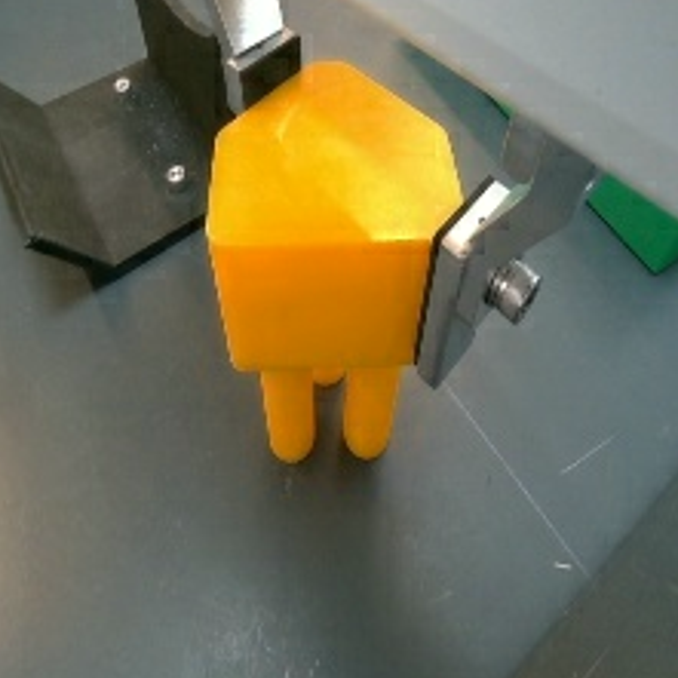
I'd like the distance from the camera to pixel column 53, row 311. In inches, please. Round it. about 9 in
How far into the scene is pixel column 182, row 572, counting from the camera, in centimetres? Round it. about 17 cm
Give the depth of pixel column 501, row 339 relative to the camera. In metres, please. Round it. about 0.23 m
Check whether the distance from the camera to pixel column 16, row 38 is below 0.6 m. yes
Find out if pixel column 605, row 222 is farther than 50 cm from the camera no
